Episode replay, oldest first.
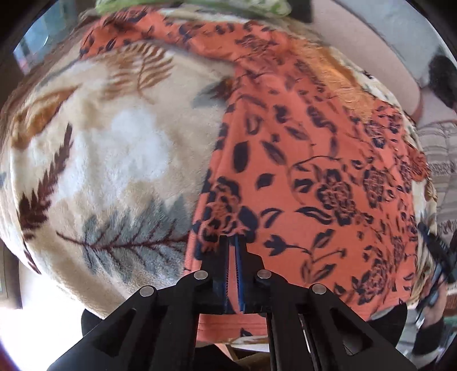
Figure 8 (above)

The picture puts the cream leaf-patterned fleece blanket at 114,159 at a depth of 13.7cm.
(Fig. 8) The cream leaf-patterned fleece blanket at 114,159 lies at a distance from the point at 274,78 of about 20.1cm.
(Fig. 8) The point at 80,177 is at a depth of 12.2cm.
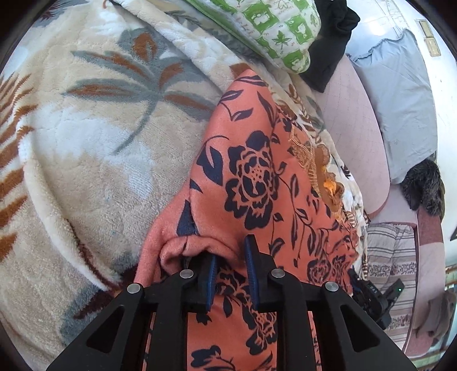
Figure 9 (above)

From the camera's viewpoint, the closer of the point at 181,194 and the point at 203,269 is the point at 203,269.
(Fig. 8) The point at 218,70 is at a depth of 18.3cm.
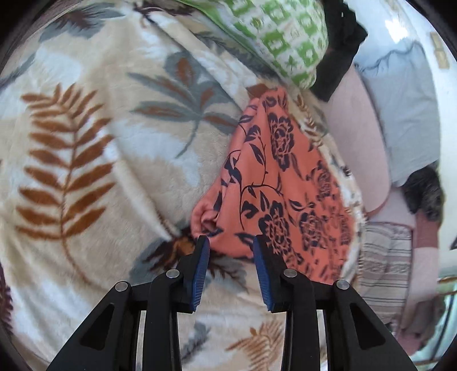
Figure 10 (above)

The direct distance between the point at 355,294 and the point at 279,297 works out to 3.6cm.
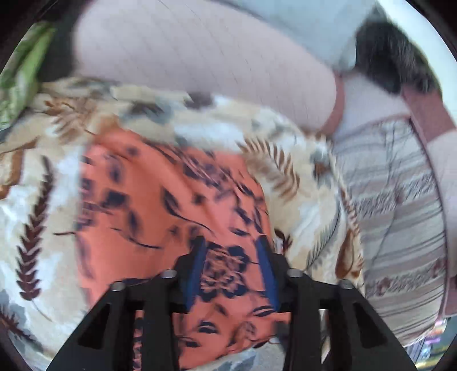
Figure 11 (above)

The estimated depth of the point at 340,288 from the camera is 6.4cm.
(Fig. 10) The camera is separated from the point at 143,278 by 16.8cm.
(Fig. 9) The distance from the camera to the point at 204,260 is 8.9cm.
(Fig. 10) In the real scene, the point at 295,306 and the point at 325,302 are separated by 2.0cm, point to point.
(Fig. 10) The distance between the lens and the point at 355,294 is 5.4cm.
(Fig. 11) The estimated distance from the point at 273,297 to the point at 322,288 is 2.5cm.
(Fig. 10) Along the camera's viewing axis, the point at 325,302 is 6.2cm out.
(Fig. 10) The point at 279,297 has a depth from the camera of 6.6cm.
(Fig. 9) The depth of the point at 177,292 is 6.1cm.
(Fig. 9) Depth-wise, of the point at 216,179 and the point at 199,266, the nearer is the point at 199,266.
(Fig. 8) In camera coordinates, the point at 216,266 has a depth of 8.7cm.
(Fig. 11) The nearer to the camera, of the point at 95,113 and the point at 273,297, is the point at 273,297.
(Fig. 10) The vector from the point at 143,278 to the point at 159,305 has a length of 14.2cm.
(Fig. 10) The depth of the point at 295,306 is 5.6cm.
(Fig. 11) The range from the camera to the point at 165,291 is 6.7cm.
